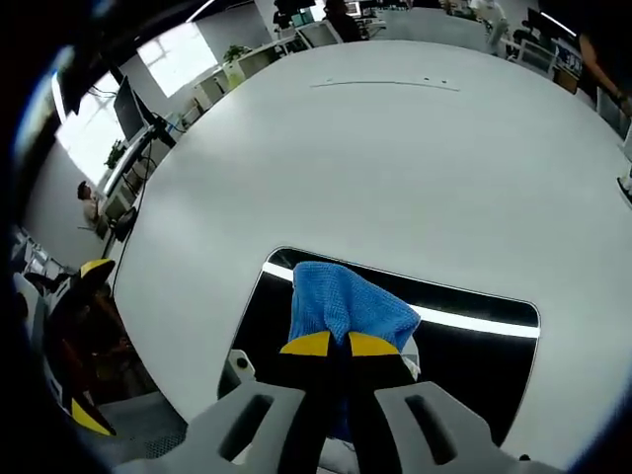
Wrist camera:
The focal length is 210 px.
the blue cleaning cloth at 346,304 camera range (cm): 11.8
the round white table at 395,168 distance from viewpoint (cm): 19.0
point 326,123 z-depth (cm): 25.8
camera depth of point 317,124 (cm): 26.2
point 246,175 or point 418,350 in front: point 418,350
point 195,339 camera distance (cm): 15.9
distance camera to point 300,305 (cm): 12.8
